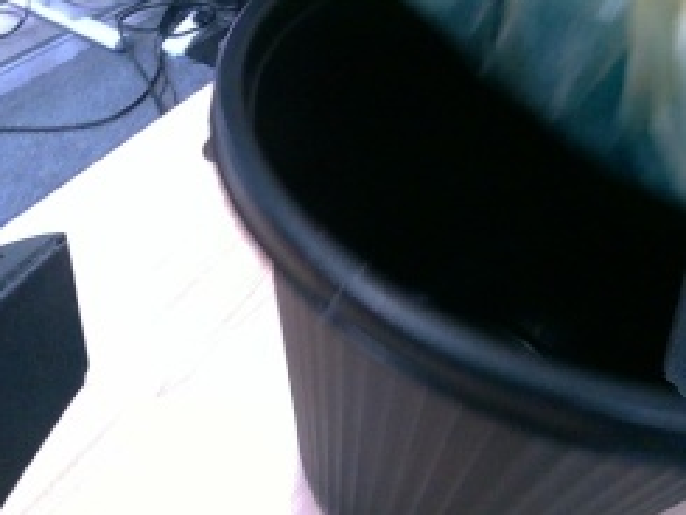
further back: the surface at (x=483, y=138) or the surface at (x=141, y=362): surface at (x=141, y=362)
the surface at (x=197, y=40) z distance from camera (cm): 179.6
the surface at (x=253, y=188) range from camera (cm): 16.4
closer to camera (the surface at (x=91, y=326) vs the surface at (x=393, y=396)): surface at (x=393, y=396)
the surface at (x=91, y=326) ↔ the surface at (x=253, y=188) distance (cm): 32.8
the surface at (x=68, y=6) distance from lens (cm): 194.0
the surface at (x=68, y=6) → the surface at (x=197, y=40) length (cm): 49.4
